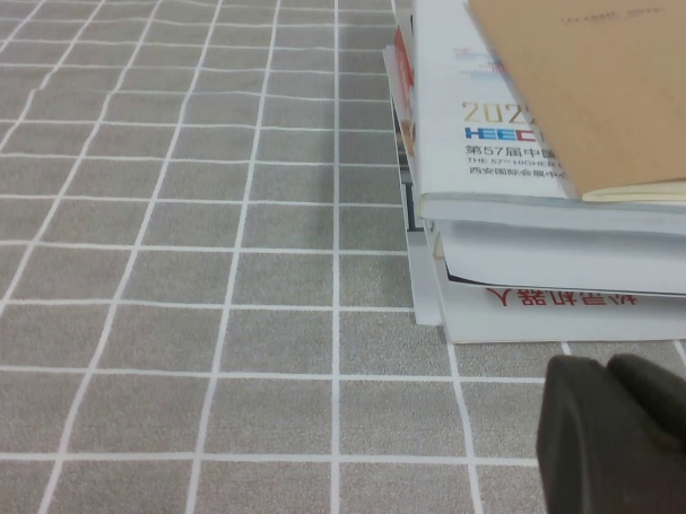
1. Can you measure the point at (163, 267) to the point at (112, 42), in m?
approximately 0.268 meters
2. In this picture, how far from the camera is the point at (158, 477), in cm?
approximately 24.4 centimeters
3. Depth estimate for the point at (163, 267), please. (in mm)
approximately 330 millimeters
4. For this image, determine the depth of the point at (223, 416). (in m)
approximately 0.263 meters
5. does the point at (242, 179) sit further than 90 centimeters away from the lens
no
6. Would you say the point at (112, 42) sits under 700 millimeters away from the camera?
yes
